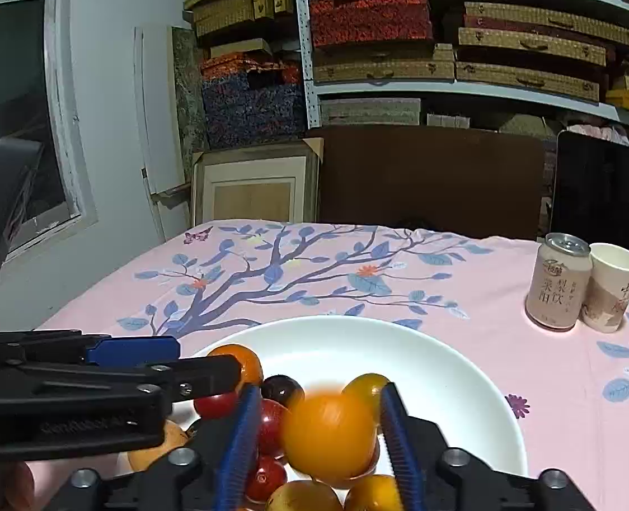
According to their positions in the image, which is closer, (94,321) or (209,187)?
(94,321)

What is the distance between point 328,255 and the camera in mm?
495

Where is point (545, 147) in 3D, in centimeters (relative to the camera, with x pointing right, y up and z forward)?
(77.5, 40.0, 94.3)

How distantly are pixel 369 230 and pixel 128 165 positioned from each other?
1.221 meters

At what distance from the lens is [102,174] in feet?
3.949

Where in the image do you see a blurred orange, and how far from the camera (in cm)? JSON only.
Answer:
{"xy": [328, 438], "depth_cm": 15.7}

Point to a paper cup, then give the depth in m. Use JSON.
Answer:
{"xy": [613, 284], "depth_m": 0.254}

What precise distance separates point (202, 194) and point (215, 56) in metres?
0.717

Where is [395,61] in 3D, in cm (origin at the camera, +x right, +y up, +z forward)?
(28.1, 70.7, 107.2)

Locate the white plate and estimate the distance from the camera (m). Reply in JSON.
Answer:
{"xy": [459, 371], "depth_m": 0.225}

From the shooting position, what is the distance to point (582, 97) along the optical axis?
81.8 centimetres

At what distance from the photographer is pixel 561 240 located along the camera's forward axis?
295 millimetres

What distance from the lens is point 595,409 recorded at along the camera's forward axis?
0.191 meters

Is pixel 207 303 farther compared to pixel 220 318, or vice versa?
pixel 207 303

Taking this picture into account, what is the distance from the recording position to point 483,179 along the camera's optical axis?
1.082 m

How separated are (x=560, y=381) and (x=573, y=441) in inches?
2.71

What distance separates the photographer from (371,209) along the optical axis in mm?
1290

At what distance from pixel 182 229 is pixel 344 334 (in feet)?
5.011

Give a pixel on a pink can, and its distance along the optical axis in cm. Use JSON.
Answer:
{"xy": [557, 282], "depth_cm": 28.0}

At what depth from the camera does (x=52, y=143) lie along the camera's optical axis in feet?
3.440
